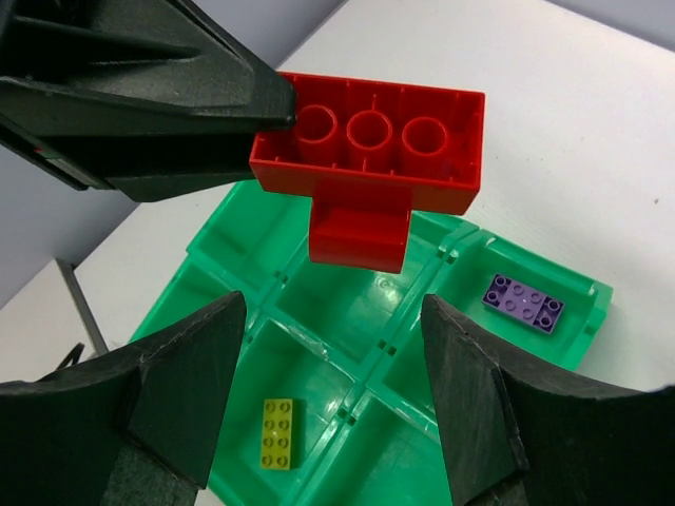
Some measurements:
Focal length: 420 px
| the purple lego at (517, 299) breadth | 3.2 centimetres |
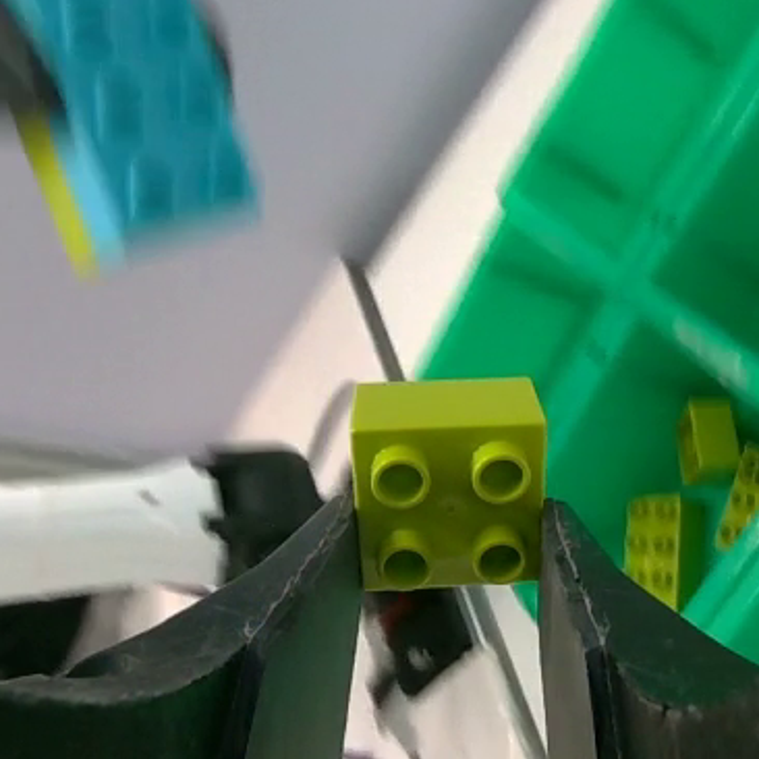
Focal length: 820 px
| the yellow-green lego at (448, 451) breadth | 3.1 centimetres |
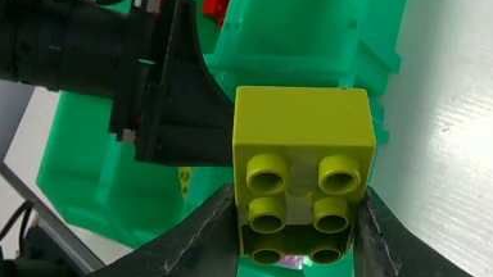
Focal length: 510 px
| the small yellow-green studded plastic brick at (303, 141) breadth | 3.3 centimetres |
